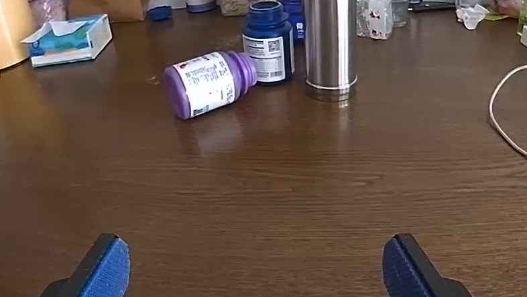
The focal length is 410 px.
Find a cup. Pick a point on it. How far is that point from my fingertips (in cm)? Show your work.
Where the fingertips would meet: pixel (260, 241), depth ≈ 12.9 cm
Cup: pixel (330, 34), depth ≈ 44.2 cm
Forward = object depth - fingertip depth = 44.2 - 12.9 = 31.3 cm
Right of the fingertips ≈ 8.0 cm
Down from the fingertips ≈ -13.9 cm
Distance = √(forward² + right² + down²) = √(31.3² + 8.0² + (-13.9)²) = 35.2 cm
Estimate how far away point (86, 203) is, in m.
0.36
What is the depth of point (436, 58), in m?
0.56
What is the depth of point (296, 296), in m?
0.27
